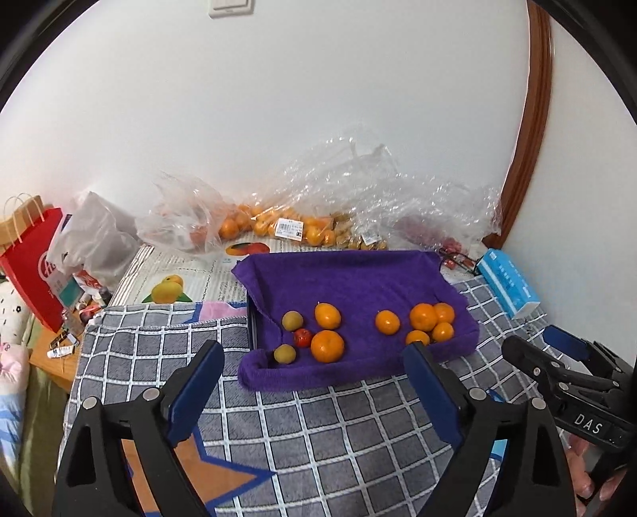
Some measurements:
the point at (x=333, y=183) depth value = 462 millimeters
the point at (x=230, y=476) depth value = 170 millimeters
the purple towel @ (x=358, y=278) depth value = 417 millimeters
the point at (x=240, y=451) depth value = 194 millimeters
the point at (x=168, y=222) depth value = 308 millimeters
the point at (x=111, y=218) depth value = 393 millimeters
